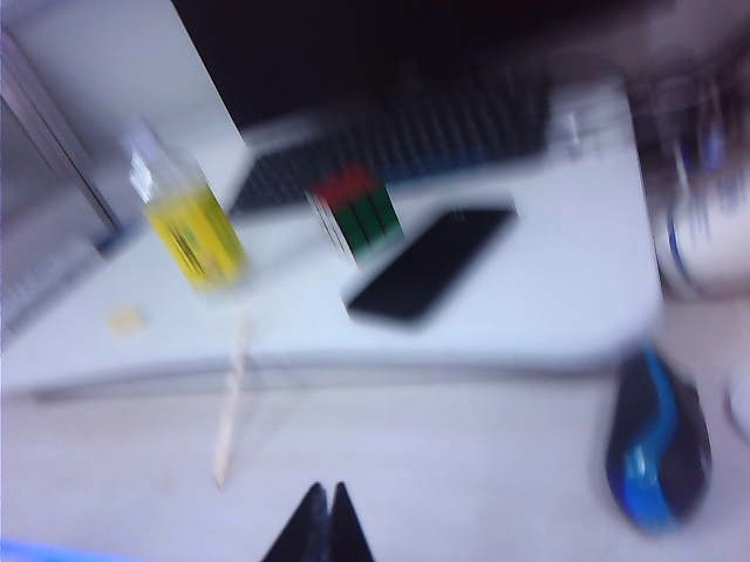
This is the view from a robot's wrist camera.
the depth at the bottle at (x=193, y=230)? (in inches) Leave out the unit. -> 19
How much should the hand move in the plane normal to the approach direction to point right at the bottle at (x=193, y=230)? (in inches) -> left by 6 and down by 3
